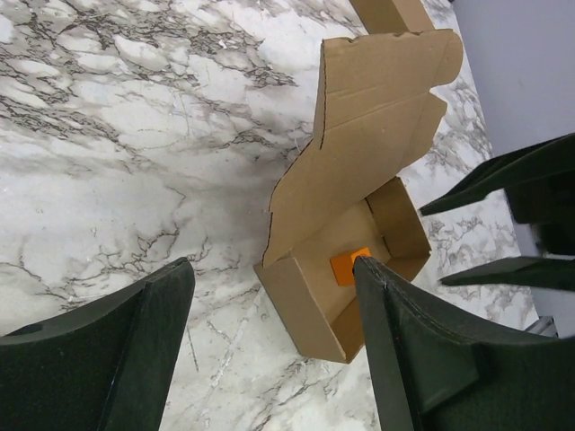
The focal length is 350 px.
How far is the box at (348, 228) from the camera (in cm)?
25.2
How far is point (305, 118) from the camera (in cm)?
37.9
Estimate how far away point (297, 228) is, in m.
0.234
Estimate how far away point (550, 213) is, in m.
0.239
